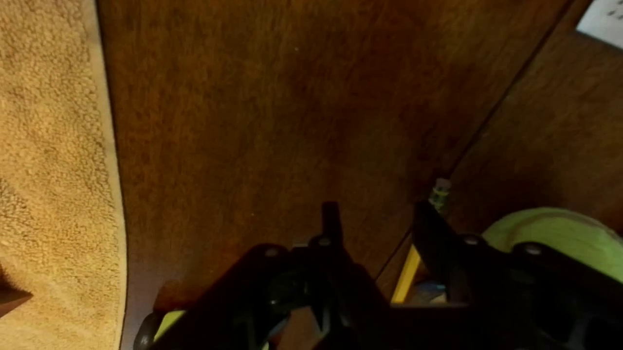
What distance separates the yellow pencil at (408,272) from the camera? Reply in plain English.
Looking through the camera, the yellow pencil at (408,272) is about 7.9 inches away.
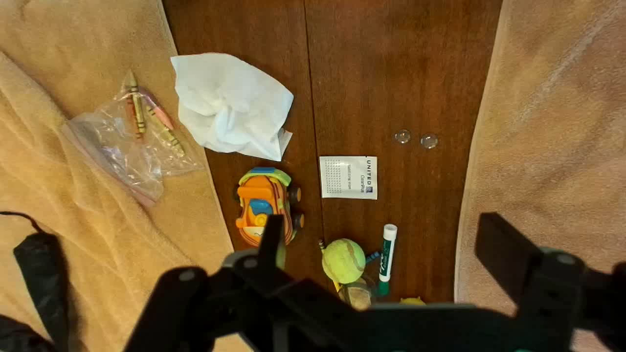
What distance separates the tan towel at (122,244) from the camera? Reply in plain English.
Looking through the camera, the tan towel at (122,244) is about 25.0 inches away.
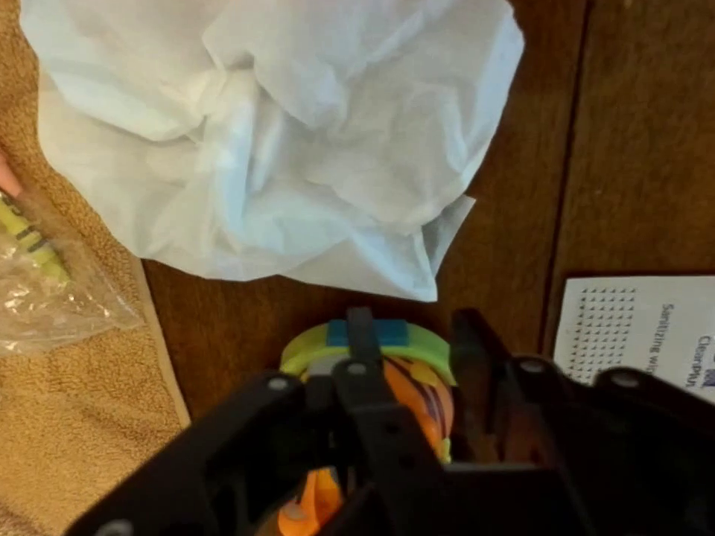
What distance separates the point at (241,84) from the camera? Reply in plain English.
Looking through the camera, the point at (241,84) is about 6.5 inches away.
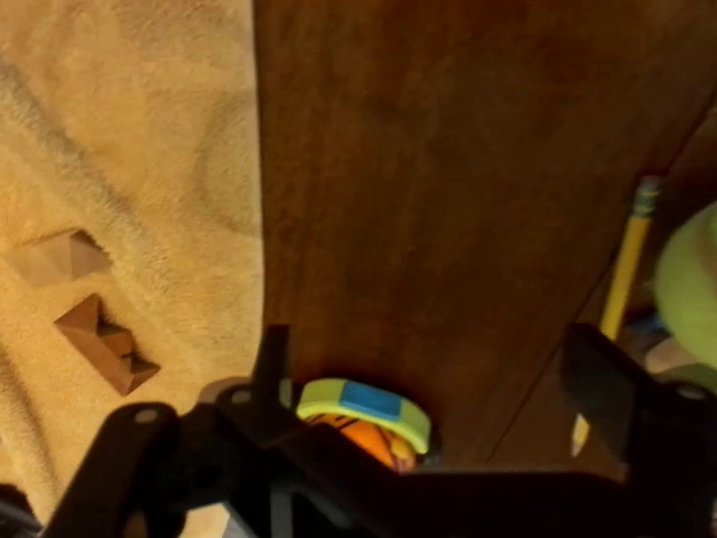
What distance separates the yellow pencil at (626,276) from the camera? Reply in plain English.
Looking through the camera, the yellow pencil at (626,276) is about 9.2 inches away.
